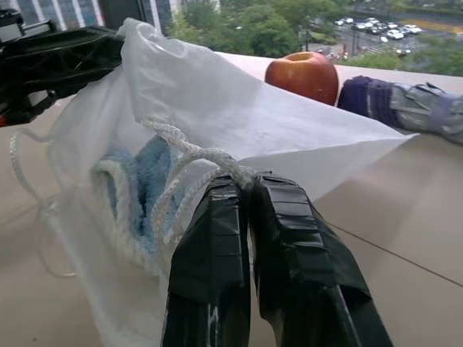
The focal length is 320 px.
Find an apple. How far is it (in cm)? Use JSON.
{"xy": [304, 73], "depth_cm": 35.2}
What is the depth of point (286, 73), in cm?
35.8
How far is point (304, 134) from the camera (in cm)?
18.2
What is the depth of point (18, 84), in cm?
17.5
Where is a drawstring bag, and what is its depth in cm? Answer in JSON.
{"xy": [177, 119], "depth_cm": 15.0}
